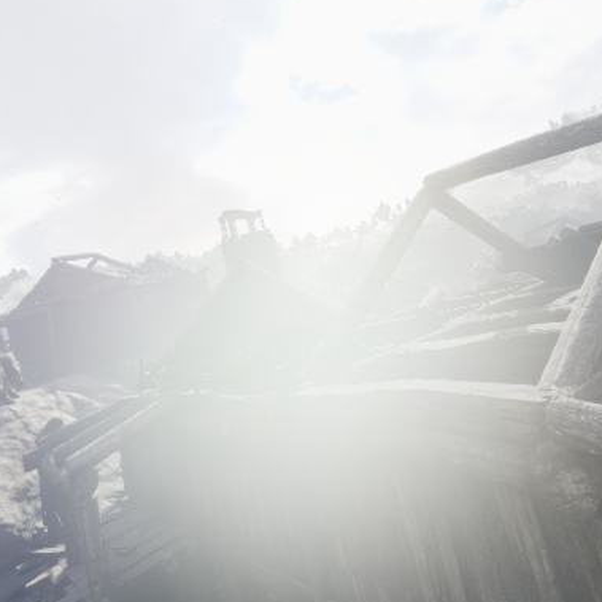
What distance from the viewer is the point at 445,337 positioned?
9997mm

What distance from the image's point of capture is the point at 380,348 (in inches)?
395

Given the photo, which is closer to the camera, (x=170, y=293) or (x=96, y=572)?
(x=96, y=572)

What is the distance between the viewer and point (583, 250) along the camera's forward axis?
1134 centimetres

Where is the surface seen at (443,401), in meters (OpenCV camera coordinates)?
(1.52, 1.02, 5.46)

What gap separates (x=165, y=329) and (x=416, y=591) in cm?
3711

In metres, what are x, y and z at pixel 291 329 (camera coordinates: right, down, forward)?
(-0.15, 0.49, 9.71)

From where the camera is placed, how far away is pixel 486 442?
5047 mm

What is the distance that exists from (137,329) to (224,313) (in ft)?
69.1

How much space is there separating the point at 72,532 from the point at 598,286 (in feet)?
40.6

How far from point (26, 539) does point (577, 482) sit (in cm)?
1726

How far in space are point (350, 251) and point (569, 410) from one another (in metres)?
71.8

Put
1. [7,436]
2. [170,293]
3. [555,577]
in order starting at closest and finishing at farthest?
1. [555,577]
2. [7,436]
3. [170,293]

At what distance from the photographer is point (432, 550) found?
19.6 feet

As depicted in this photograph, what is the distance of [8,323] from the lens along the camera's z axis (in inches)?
1448

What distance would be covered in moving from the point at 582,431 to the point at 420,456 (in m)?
2.04

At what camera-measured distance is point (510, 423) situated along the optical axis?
188 inches

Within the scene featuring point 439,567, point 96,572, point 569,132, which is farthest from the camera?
point 96,572

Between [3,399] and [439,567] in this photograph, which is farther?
[3,399]

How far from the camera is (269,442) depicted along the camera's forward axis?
8667 mm

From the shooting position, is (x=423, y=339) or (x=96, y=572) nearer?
(x=423, y=339)

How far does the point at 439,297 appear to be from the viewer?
52.2 ft

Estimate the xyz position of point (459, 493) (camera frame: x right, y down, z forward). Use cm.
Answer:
(167, 196, 553)
